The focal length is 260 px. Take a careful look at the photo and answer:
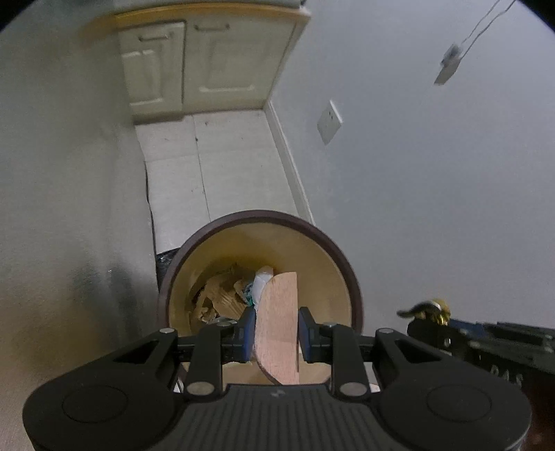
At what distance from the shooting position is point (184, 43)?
0.549 m

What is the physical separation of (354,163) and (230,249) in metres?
0.400

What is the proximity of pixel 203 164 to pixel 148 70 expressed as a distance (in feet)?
1.320

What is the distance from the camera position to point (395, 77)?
386 mm

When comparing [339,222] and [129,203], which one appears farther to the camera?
[339,222]

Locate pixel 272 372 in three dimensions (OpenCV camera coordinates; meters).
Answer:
(-0.002, 0.060, 0.120)

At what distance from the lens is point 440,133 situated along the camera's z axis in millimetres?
346

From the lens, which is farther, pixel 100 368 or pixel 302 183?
pixel 302 183

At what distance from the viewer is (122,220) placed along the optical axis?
47.3cm

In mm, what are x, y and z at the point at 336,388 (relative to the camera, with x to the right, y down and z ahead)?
(16, 36, 61)

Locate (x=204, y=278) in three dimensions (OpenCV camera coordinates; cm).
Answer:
(-11.8, 4.1, 40.9)

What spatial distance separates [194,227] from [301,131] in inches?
18.42

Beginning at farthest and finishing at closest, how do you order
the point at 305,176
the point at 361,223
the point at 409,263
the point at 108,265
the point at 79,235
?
the point at 305,176, the point at 361,223, the point at 409,263, the point at 108,265, the point at 79,235

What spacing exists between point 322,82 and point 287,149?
1.030 ft

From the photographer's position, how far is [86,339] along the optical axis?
0.749ft

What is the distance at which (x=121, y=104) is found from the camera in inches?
19.83

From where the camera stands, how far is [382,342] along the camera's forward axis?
0.280 feet

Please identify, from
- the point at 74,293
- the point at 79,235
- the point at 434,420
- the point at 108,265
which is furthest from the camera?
the point at 108,265

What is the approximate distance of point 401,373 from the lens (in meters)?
0.063

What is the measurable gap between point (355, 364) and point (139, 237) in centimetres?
63.8

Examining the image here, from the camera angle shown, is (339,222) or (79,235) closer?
(79,235)

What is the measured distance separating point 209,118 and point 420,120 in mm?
814

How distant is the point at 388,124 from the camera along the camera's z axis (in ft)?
1.482
